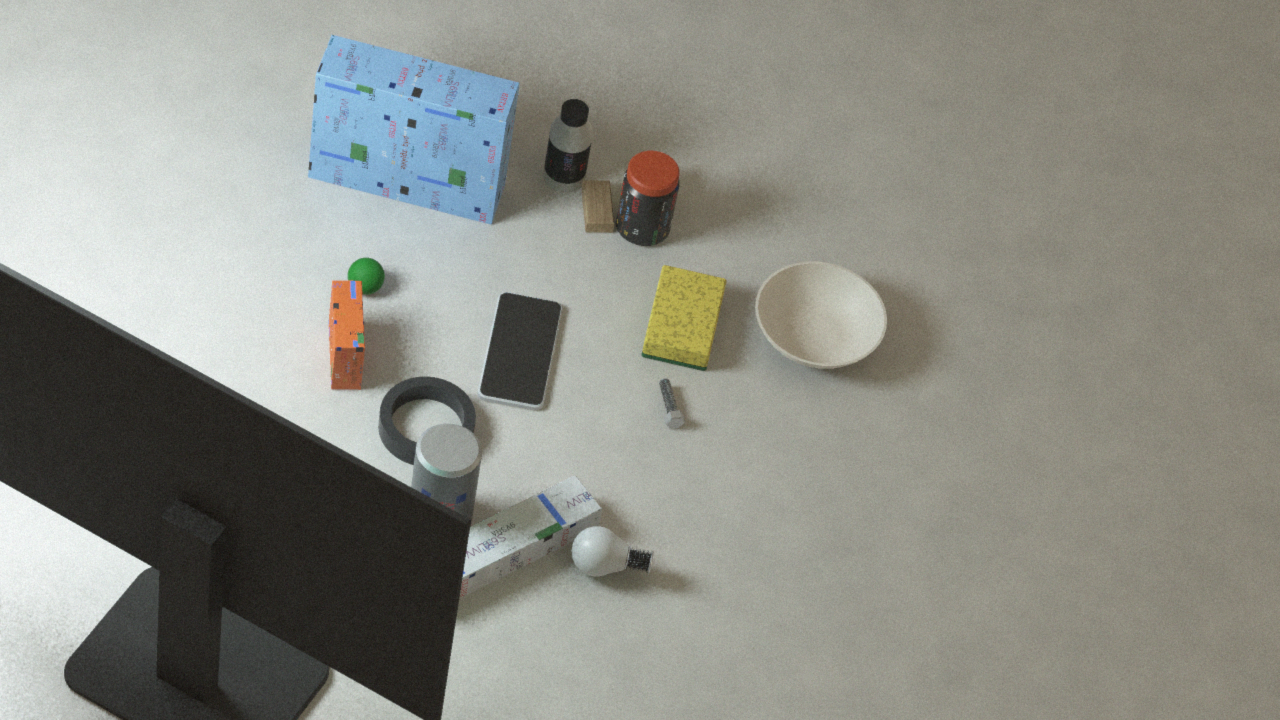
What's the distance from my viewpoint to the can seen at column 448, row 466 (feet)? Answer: Maybe 11.3 ft.
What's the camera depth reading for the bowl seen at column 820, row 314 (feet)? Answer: Looks like 12.3 ft.
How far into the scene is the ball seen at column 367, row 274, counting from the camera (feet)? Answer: Estimated at 12.1 ft.
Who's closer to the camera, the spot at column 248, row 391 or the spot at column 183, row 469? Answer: The spot at column 183, row 469.
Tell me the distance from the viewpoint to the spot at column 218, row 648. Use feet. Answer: Looks like 10.9 ft.
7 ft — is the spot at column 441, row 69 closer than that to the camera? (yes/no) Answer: No
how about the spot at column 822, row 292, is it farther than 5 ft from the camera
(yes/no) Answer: Yes
